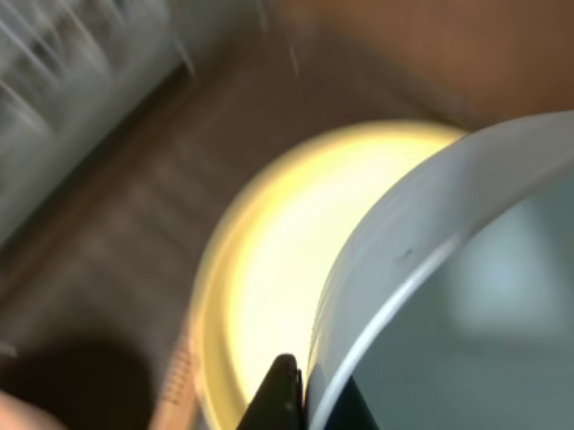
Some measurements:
Measure the straight-line distance from pixel column 486, row 119 to pixel column 488, row 13. Report lengths in inches.
2.9 inches
Measure the straight-line distance from pixel column 121, row 229 to pixel column 305, row 167. Report lengths in inches.
4.1 inches
Measure the straight-line distance from pixel column 291, row 95 to pixel column 517, row 96. Report lengths in inches.
5.0 inches
Tell which is farther away: pixel column 305, row 167 or pixel column 488, row 13.
pixel column 488, row 13
Tell me how far into the scene pixel column 351, row 416 sits, measured from the camera. Report lengths in inches.
2.8 inches
